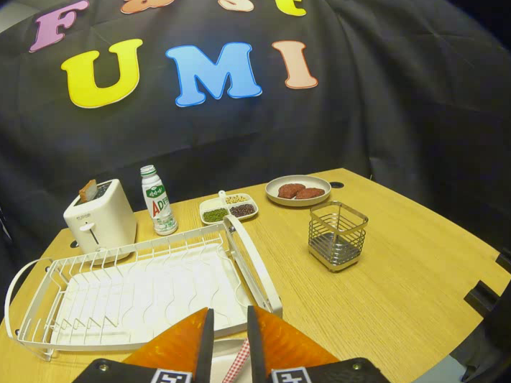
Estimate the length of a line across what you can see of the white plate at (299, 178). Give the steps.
Actual span ≈ 19.5 cm
Edges: (266, 190), (330, 190)
Span in the image = 330 - 266 = 64 px
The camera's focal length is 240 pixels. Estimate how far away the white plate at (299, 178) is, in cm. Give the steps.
Distance from the camera = focal length * actual span / span in the image = 240 * 19.5 / 64 = 73.1 cm
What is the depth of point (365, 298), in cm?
30.7
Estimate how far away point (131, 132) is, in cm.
72.9
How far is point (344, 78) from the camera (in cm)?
84.1
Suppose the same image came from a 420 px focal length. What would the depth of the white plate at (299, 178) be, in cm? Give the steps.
Distance from the camera = focal length * actual span / span in the image = 420 * 19.5 / 64 = 128.0 cm
